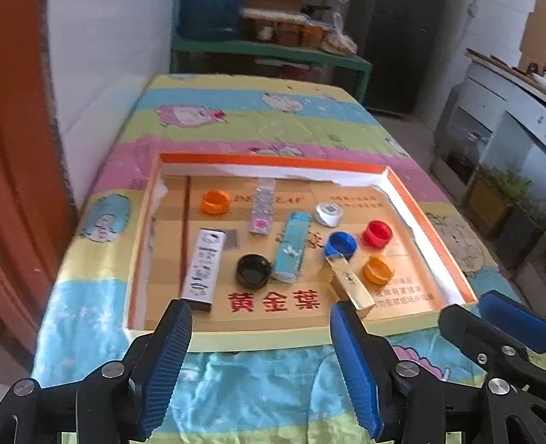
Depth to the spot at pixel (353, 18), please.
Roughly 1.97 meters from the viewpoint.
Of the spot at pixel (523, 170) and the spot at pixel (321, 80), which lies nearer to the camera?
The spot at pixel (523, 170), by the look of it.
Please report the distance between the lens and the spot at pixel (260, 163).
Close to 0.38 meters.
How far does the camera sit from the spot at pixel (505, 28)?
Its depth is about 1.40 meters.
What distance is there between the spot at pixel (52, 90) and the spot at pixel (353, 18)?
About 2.36 meters, straight-line.
